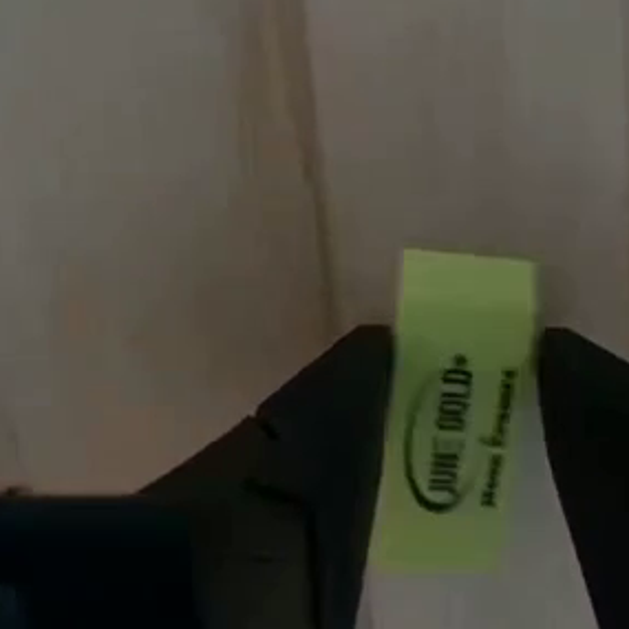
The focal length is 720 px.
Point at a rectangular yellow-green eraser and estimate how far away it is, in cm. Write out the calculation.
Location: (464, 323)
Opposite edges: (440, 570), (473, 256)
Size in pixels = sqrt((473 - 440)**2 + (570 - 256)**2) = 316 px
Real size ~ 4.9 cm
Depth = focal length * real size / size in pixels = 720 * 4.9 / 316 = 11.2 cm
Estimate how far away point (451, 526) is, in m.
0.11
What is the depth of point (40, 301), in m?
0.10
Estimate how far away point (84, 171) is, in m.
0.10
